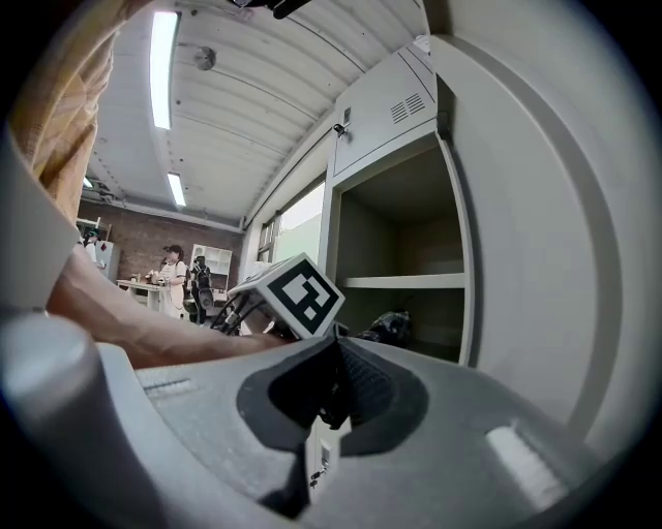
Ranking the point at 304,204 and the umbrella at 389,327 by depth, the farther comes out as the point at 304,204.
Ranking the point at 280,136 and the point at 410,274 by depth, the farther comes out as the point at 280,136.
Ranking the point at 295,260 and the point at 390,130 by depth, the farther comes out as the point at 390,130.
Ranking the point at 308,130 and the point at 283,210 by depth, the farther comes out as the point at 283,210.
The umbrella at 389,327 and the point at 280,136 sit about 239.2 cm from each other.
